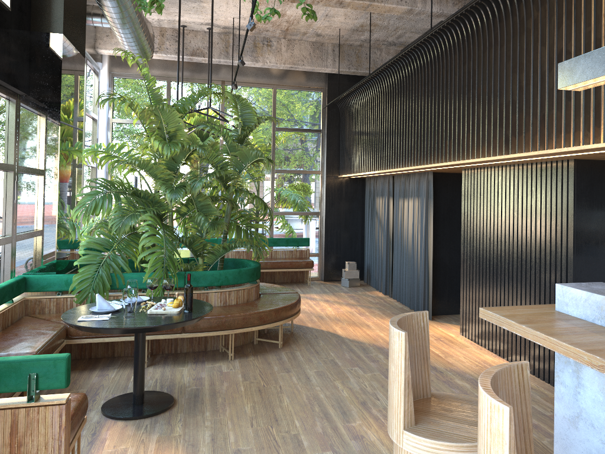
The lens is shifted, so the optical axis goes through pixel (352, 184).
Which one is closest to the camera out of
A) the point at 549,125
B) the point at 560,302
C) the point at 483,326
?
the point at 560,302

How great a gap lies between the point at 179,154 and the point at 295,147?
4.38 meters

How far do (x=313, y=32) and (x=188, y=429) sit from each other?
6818 millimetres

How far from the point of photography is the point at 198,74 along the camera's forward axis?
31.8 feet

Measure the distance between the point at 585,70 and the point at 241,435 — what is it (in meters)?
3.21

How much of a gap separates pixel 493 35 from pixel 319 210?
6159mm

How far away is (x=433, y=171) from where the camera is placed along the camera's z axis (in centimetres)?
708

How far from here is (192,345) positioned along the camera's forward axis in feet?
18.2

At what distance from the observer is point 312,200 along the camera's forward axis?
10.3m

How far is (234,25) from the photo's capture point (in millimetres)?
8661

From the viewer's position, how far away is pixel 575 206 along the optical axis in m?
4.50

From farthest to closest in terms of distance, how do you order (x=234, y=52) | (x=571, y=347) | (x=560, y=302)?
1. (x=234, y=52)
2. (x=560, y=302)
3. (x=571, y=347)

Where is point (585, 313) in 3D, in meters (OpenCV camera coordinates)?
(1.22, 0.67, 2.75)

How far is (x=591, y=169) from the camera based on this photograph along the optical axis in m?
4.55

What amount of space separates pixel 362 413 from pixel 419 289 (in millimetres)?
3513

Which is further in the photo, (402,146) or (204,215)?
(402,146)

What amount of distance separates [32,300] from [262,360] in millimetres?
2322

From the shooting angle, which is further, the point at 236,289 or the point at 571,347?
the point at 236,289

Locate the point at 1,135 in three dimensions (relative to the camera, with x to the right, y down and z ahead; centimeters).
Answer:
(-333, -47, 497)

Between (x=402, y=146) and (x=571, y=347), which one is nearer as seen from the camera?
(x=571, y=347)

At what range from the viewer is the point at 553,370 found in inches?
185

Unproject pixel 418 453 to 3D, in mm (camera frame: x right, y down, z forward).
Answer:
(268, 1081, 2116)

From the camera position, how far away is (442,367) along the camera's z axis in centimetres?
518
